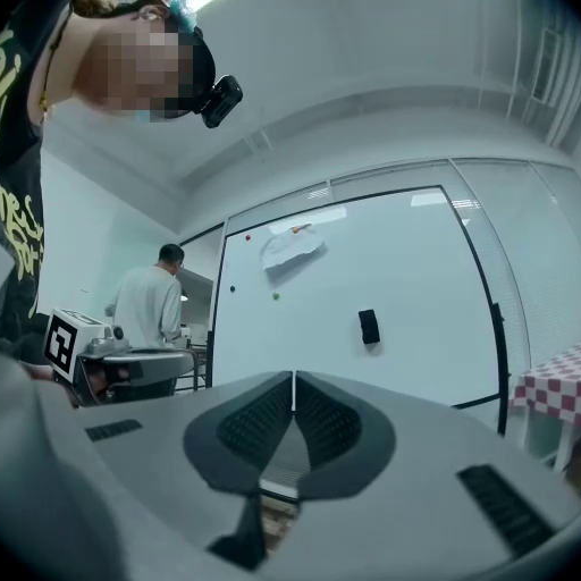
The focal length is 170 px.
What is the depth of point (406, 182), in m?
1.145
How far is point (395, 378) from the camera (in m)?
0.431
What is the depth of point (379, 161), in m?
1.295
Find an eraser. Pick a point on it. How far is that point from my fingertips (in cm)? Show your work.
Where the fingertips would meet: pixel (281, 368), depth ~ 10.7 cm
Eraser: pixel (370, 328), depth ~ 49.4 cm
Ahead = object depth - fingertip depth = 49.4 - 10.7 = 38.7 cm
Right of the fingertips ~ 24.9 cm
Down from the fingertips ~ 7.4 cm
Total distance = sqrt(ahead**2 + right**2 + down**2) = sqrt(38.7**2 + 24.9**2 + 7.4**2) = 46.6 cm
